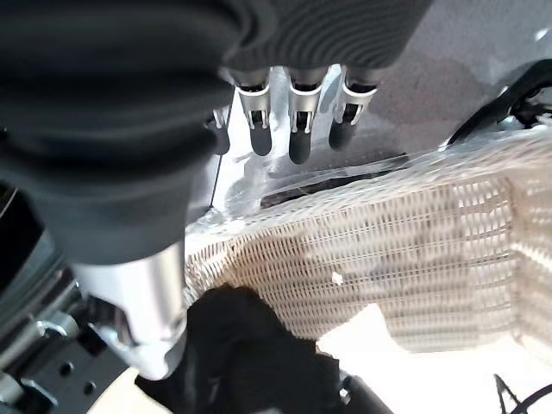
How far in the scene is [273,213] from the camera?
29.4cm

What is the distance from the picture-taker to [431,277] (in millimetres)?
295

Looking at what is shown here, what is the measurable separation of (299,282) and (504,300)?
21.3cm

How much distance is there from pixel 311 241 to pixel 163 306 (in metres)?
0.244

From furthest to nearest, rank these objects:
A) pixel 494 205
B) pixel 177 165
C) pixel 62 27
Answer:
pixel 494 205
pixel 177 165
pixel 62 27

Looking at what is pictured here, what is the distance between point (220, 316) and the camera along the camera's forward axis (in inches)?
9.08

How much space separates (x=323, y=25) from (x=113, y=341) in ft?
0.353

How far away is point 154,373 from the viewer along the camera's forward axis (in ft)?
0.346

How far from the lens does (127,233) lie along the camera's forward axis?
2.59 inches

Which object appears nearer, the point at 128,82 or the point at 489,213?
the point at 128,82

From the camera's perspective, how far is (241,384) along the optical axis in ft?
0.634

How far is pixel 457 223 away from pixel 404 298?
9.9cm

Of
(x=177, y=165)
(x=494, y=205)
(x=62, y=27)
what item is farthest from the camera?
(x=494, y=205)

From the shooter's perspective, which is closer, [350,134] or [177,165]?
[177,165]

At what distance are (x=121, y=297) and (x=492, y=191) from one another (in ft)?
1.028

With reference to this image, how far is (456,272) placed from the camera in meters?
0.288

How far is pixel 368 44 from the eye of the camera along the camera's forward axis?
0.071 m

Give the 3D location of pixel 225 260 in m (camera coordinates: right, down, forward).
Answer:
(-0.047, 0.050, 0.337)

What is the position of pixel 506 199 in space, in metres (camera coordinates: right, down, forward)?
(0.230, -0.019, 0.257)

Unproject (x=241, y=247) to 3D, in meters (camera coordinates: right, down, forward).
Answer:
(-0.026, 0.034, 0.330)

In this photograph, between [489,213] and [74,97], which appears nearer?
[74,97]

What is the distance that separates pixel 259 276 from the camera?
33.9 centimetres

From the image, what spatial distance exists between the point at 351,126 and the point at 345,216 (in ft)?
0.504
